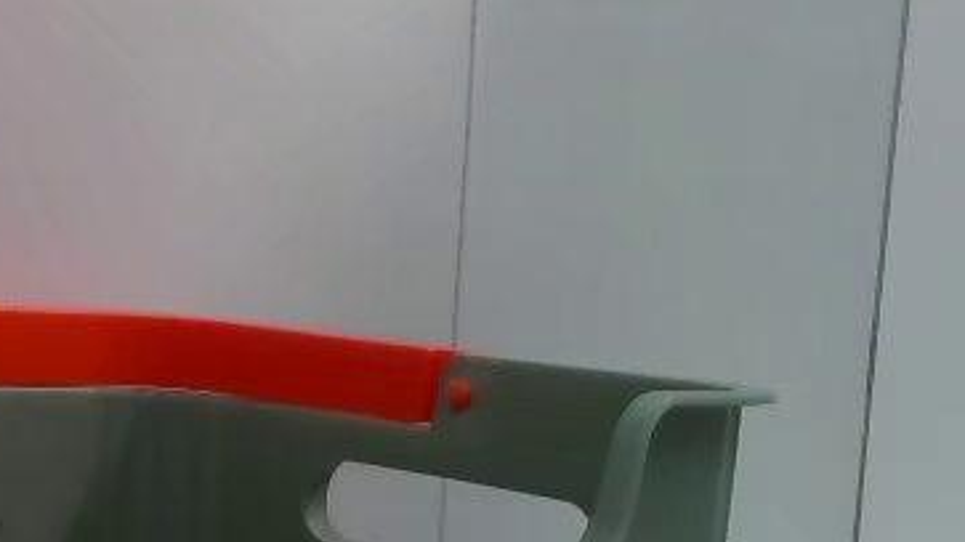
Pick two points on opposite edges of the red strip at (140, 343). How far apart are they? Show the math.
Physical size: about 2.3 cm
Opposite edges: (138, 385), (143, 314)
Size in the image = sqrt((143 - 138)^2 + (385 - 314)^2) = 71 px
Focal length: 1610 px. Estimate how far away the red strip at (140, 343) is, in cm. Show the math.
Depth = focal length * physical size / size in the image = 1610 * 2.3 / 71 = 52.2 cm
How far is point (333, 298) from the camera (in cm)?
61.1
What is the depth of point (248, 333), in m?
0.51
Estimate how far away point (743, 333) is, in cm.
85.2
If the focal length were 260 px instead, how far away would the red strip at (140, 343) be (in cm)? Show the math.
Depth = focal length * physical size / size in the image = 260 * 2.3 / 71 = 8.4 cm
